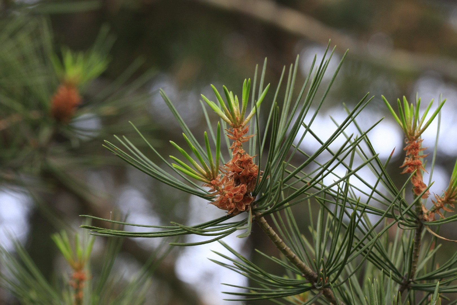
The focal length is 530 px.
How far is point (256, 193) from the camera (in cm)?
18.9
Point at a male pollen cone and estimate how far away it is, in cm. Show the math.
Location: (65, 102)
Edges: (58, 121), (70, 84)
Span in the image = sqrt((70 - 58)^2 + (121 - 84)^2) = 39 px
Real span: about 2.6 cm
Depth = focal length * real span / span in the image = 530 * 2.6 / 39 = 35.3 cm
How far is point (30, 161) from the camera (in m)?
0.359
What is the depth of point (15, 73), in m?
0.340
